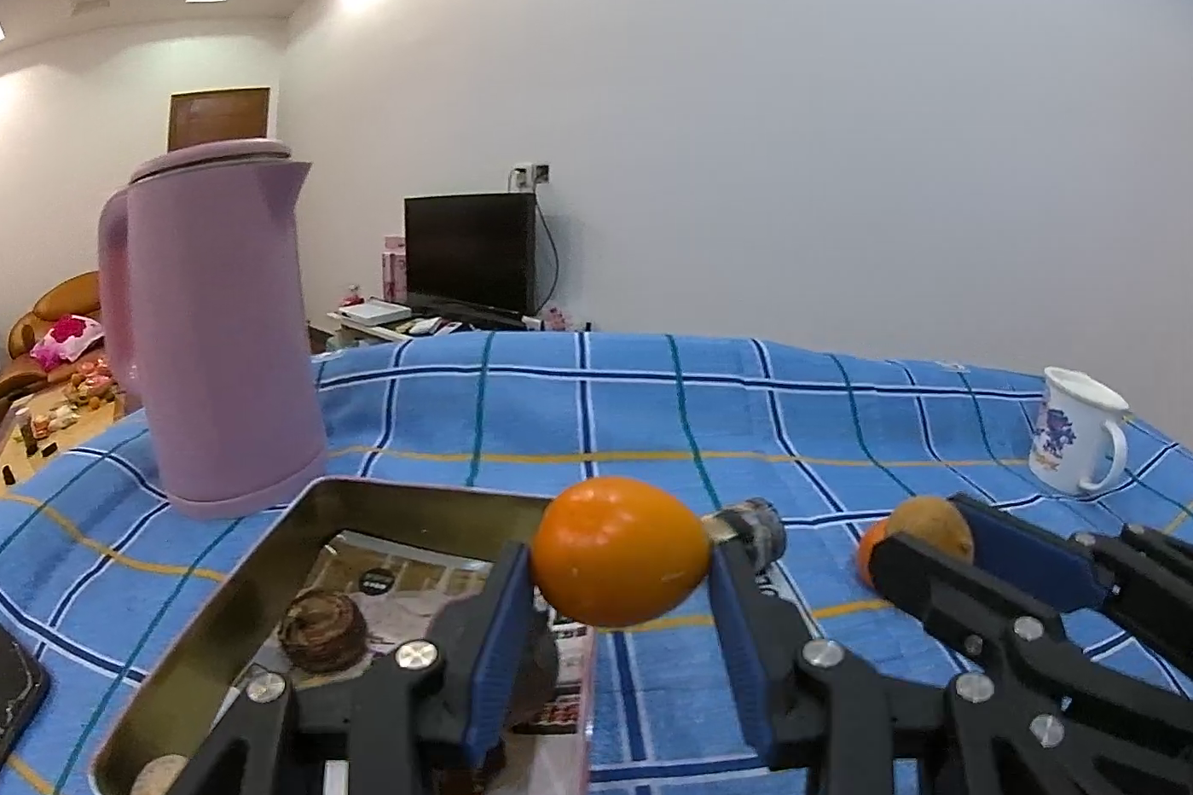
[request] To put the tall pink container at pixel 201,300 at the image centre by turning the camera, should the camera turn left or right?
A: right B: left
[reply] B: left
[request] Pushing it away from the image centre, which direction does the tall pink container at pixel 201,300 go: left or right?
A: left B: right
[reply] A: left
